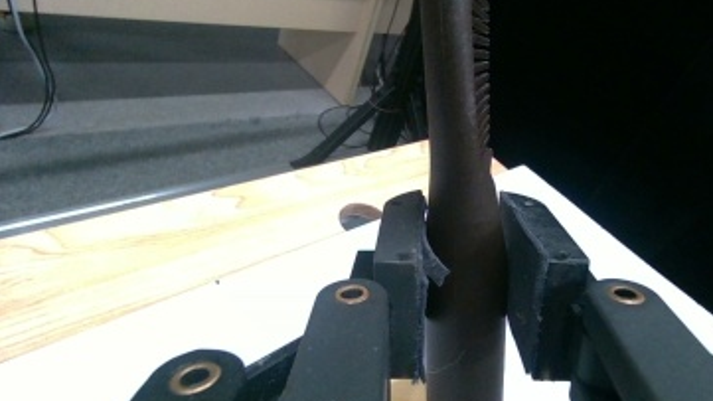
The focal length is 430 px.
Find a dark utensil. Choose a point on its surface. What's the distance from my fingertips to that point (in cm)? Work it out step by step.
Where the fingertips would meet: pixel (455, 231), depth ≈ 11.2 cm
Dark utensil: pixel (455, 113), depth ≈ 8.7 cm
Ahead = object depth - fingertip depth = 8.7 - 11.2 = -2.5 cm
Right of the fingertips ≈ -0.2 cm
Down from the fingertips ≈ -2.4 cm
Distance = √(ahead² + right² + down²) = √((-2.5)² + (-0.2)² + (-2.4)²) = 3.5 cm
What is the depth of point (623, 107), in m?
0.976
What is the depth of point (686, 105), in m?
0.874
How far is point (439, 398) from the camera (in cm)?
10.0
